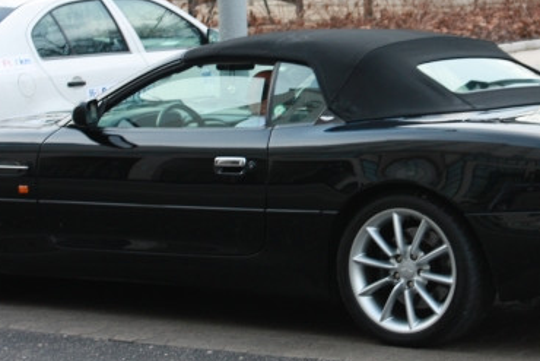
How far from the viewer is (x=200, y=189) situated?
7.13 m

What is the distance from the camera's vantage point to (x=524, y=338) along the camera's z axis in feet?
22.7

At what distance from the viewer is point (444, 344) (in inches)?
262

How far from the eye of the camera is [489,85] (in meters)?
7.21

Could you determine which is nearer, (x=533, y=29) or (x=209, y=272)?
(x=209, y=272)

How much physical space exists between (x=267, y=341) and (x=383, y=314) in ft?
1.95

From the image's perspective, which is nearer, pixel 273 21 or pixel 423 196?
pixel 423 196

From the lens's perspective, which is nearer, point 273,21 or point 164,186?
point 164,186

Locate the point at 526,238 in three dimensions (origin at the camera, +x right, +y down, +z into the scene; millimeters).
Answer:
(1028, 235, 6318)

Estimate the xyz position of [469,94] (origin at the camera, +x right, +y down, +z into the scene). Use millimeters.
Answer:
(894, -386, 7059)

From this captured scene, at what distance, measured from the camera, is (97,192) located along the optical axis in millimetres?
7486

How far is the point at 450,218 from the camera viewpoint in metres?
6.49

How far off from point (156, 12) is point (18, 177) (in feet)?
14.0

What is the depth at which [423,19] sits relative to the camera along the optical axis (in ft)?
74.8

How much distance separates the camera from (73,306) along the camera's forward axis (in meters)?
8.05

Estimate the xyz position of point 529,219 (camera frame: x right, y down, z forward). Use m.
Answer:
(1.04, 0.16, 6.32)

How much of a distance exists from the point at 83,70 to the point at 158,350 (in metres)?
4.13

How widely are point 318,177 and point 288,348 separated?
0.75 meters

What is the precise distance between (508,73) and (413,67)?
1.98 feet

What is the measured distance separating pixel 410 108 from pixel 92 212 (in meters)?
1.64

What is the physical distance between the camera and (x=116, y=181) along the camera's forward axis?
7417mm
